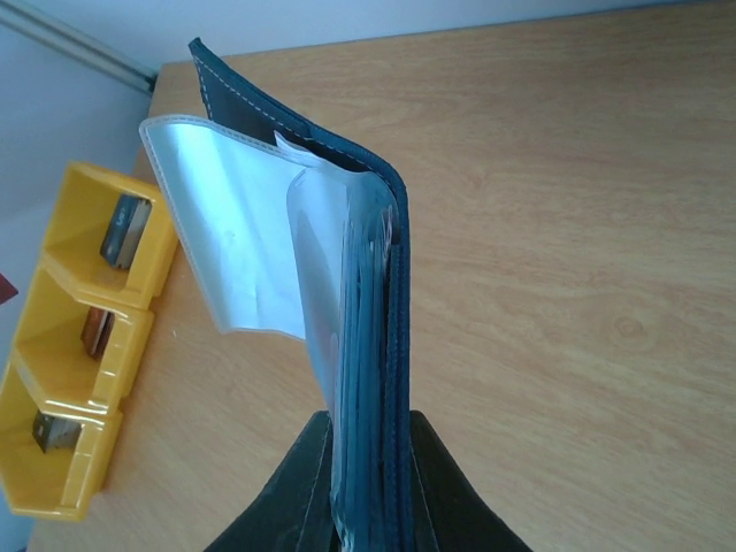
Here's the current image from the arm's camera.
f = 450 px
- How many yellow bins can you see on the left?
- There are three yellow bins on the left.
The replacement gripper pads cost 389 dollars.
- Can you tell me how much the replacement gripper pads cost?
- The replacement gripper pads cost 389 dollars.
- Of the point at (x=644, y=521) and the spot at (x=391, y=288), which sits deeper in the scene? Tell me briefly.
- I think the point at (x=644, y=521).
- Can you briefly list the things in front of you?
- A wallet-like folder, yellow bins with small items inside, and a wooden surface.
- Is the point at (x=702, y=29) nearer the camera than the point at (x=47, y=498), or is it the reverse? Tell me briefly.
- The point at (x=702, y=29), by the look of it.
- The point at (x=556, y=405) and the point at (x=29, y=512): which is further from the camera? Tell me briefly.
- It would be the point at (x=29, y=512).
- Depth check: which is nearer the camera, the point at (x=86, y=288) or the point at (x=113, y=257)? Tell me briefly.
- The closer one is the point at (x=86, y=288).
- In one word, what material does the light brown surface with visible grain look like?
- Wood
